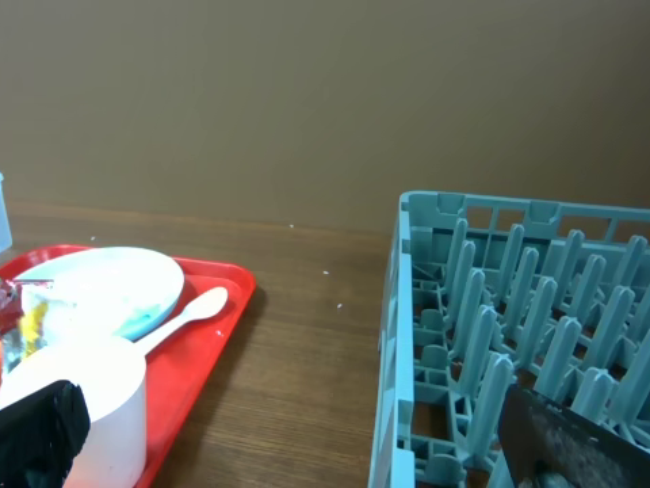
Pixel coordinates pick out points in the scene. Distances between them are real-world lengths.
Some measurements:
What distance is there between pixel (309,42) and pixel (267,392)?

Around 42.2 centimetres, point to point.

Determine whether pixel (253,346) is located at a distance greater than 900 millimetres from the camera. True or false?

False.

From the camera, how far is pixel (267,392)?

About 35.5 centimetres from the camera.

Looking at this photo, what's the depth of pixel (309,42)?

Around 54.9 centimetres.

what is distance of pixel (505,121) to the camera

Somewhere near 56.1 centimetres.

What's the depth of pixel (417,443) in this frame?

Somewhere near 29.9 centimetres.

